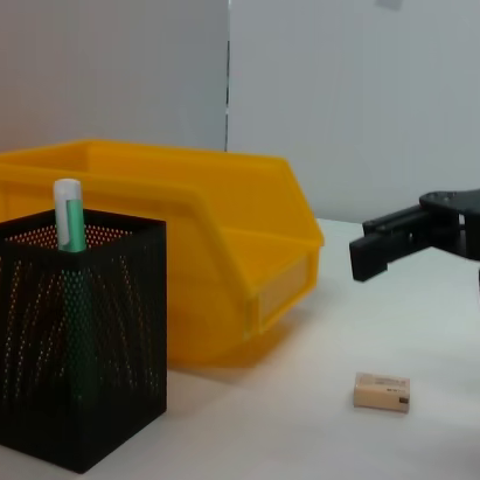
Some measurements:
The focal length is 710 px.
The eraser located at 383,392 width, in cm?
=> 2.0 cm
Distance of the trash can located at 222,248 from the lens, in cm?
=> 42.2 cm
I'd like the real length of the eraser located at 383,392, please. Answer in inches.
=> 1.2 in
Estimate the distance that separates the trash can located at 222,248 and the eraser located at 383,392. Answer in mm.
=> 125 mm
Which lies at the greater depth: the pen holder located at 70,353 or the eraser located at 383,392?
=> the eraser
